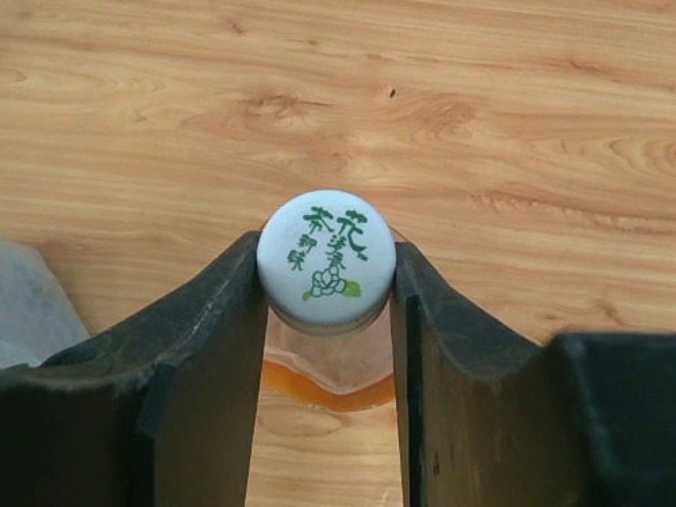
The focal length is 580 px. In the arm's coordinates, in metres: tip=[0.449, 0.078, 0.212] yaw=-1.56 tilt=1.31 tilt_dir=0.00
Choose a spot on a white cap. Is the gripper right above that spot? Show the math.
White cap: at (323, 256)
Going straight down, the gripper lands at: (329, 249)
Error right in the image ~ -0.001 m
Error up in the image ~ -0.010 m
Image right, in the arm's axes = (cos(yaw), sin(yaw)) = (cos(-1.56), sin(-1.56)) = (0.011, -1.000)
Image up, in the arm's axes = (-sin(yaw), cos(yaw)) = (1.000, 0.011)
Move = error right * image right + error up * image up = -0.001 * (0.011, -1.000) + (-0.010) * (1.000, 0.011) = (-0.010, 0.001) m
New position = tip + move = (0.449, 0.078) + (-0.010, 0.001) = (0.439, 0.079) m
Distance to move = sqrt((-0.010)**2 + 0.001**2) = 0.010 m
Lined up (within 0.02 m)? 0.010 < 0.02, so yes
